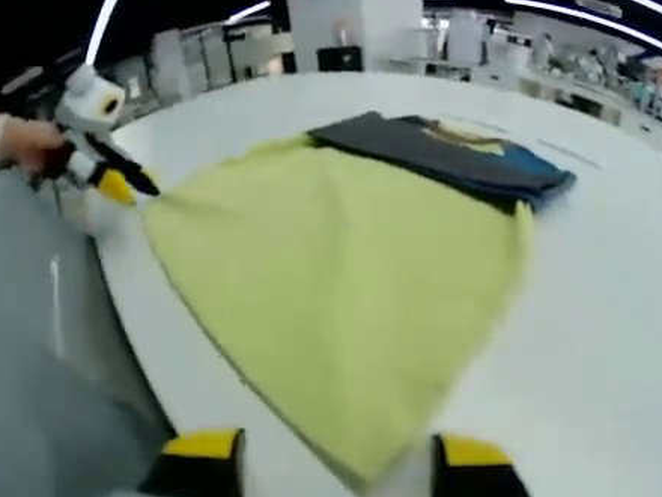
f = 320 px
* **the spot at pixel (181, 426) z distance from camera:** 13 centimetres
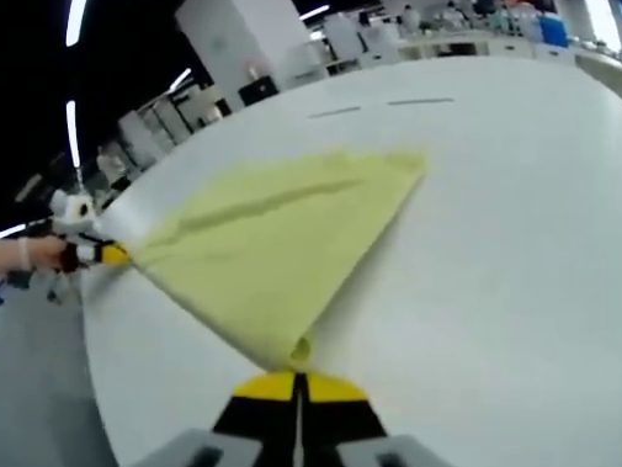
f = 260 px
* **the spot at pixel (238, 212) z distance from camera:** 26 centimetres
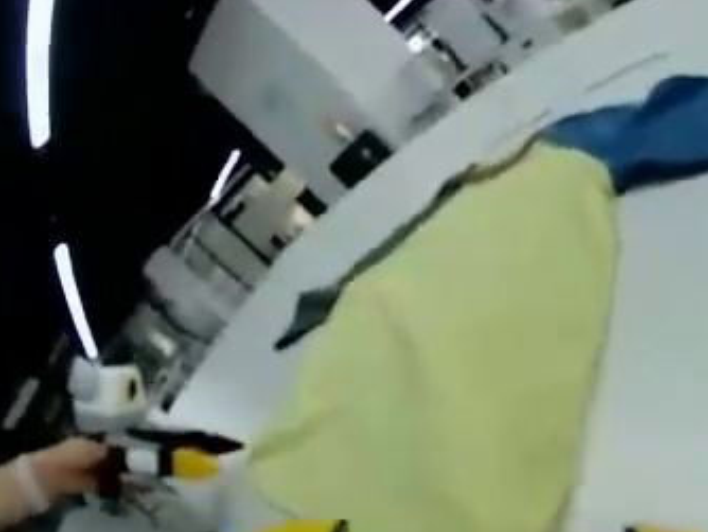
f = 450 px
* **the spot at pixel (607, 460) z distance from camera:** 12 centimetres
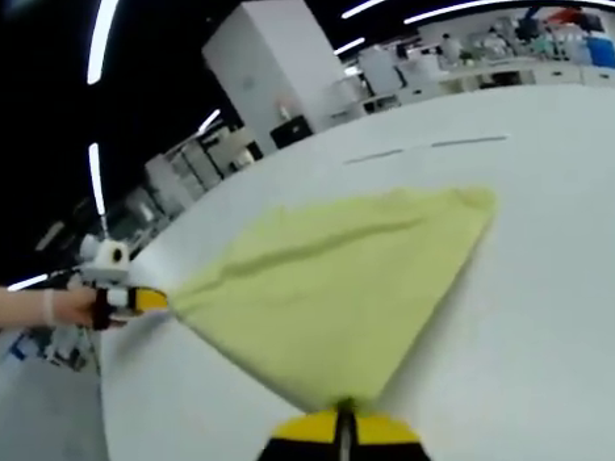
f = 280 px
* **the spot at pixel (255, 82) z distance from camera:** 279 centimetres
